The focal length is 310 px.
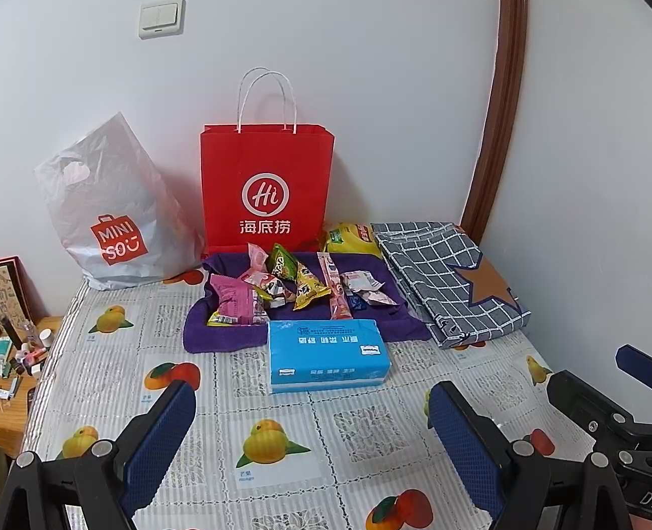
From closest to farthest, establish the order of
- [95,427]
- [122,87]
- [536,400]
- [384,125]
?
[95,427] → [536,400] → [122,87] → [384,125]

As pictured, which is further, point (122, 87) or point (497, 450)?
point (122, 87)

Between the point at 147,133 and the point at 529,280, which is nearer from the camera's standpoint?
the point at 147,133

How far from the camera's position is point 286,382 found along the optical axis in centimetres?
36.3

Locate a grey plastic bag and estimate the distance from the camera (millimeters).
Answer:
(109, 211), 408 millimeters

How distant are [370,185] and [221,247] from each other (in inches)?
14.64

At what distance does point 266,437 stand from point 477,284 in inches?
20.69

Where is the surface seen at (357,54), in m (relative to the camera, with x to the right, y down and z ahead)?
(0.071, -0.447, 0.542)

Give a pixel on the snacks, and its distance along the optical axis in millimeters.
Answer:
(290,284), 563 millimeters

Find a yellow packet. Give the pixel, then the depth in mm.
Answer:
(350, 241), 663 mm

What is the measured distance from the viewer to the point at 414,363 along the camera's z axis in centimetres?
45.1

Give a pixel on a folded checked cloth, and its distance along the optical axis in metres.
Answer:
(449, 281), 0.617 metres

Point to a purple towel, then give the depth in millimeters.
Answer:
[217,336], 412 millimeters

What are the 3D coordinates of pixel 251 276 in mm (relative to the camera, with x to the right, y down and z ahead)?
(-124, 18, 503)

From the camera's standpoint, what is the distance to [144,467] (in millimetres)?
63

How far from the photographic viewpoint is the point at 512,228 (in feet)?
2.304

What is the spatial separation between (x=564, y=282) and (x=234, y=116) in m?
0.790

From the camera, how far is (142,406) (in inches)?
12.53

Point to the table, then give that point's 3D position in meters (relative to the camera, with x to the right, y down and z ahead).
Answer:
[127, 352], at (-0.303, 0.125, 0.386)

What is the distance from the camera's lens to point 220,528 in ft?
0.704

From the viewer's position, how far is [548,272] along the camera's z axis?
596mm

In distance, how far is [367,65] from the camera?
560mm

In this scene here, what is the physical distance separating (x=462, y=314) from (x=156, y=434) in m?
0.545
